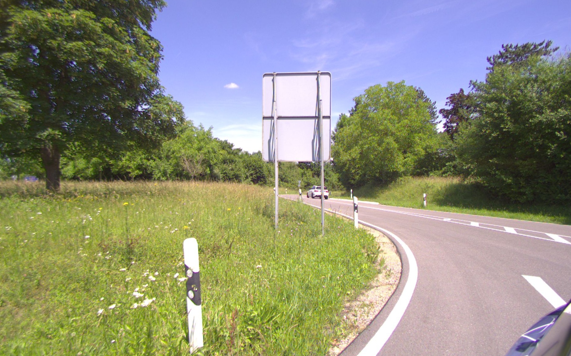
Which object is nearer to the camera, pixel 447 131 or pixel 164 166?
pixel 164 166

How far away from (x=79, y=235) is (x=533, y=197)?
21.7m

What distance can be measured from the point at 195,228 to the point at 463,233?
7776mm

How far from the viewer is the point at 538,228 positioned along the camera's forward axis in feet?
37.3

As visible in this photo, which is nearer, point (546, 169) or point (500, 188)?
point (546, 169)

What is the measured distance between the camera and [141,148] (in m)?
17.4

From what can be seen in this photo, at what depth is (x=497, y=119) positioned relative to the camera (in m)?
19.6

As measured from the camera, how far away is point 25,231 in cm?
614

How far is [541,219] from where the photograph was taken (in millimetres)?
15094

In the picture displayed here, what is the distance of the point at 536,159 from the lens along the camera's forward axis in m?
18.4

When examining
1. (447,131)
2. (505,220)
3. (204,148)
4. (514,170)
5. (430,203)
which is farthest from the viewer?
(447,131)

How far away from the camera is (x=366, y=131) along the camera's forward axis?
35.6 meters

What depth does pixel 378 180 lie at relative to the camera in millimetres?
37961

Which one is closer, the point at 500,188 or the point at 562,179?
the point at 562,179

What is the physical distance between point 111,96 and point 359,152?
1273 inches

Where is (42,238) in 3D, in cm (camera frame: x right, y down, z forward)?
(-453, 109, 582)

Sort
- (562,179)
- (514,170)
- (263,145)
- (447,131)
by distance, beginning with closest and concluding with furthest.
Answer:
(263,145) < (562,179) < (514,170) < (447,131)

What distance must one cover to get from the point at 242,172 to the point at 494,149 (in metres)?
39.2

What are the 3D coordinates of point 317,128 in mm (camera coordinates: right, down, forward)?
(919, -1391, 9418)

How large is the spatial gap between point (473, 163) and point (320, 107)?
15.7 m

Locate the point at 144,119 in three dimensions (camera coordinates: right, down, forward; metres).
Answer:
(-7.14, -2.88, 16.07)

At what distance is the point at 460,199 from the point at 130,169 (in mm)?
37492

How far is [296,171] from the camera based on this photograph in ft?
256
